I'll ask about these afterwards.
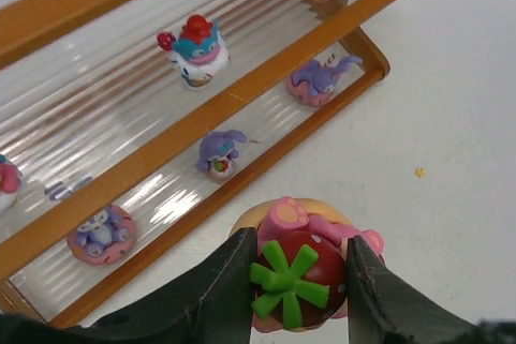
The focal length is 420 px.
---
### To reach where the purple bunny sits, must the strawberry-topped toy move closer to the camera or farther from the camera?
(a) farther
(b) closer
(a) farther

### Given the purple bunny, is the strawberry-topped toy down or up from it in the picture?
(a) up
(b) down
(a) up

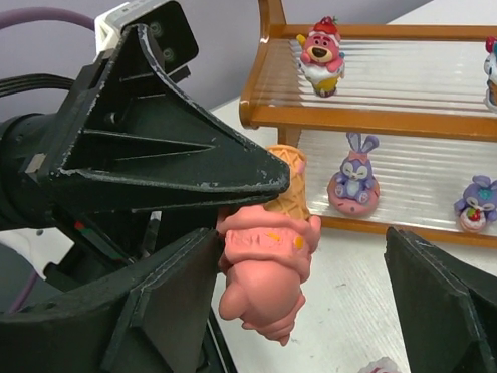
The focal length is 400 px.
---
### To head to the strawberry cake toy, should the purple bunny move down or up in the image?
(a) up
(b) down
(a) up

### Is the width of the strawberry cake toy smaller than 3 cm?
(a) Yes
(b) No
(b) No

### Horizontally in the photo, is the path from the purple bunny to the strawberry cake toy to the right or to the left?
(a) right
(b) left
(b) left

